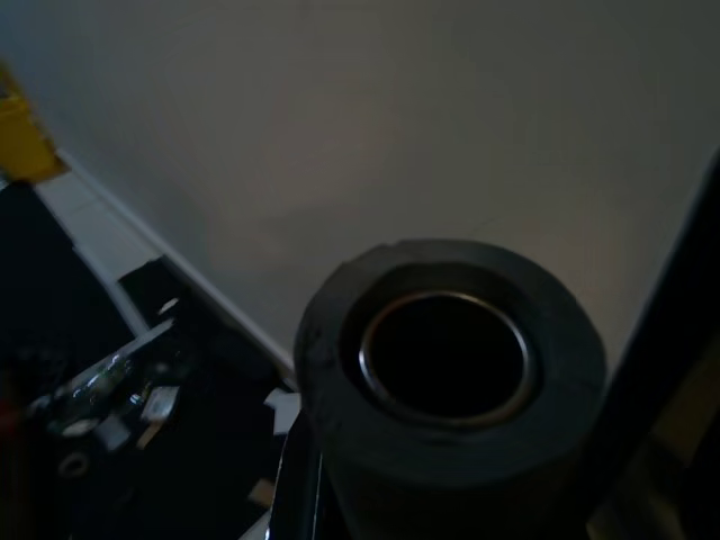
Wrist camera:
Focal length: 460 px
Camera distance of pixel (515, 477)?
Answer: approx. 69 millimetres
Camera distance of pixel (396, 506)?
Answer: approx. 76 millimetres
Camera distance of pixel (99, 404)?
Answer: approx. 1005 millimetres
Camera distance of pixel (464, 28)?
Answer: approx. 270 millimetres
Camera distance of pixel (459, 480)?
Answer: approx. 69 millimetres
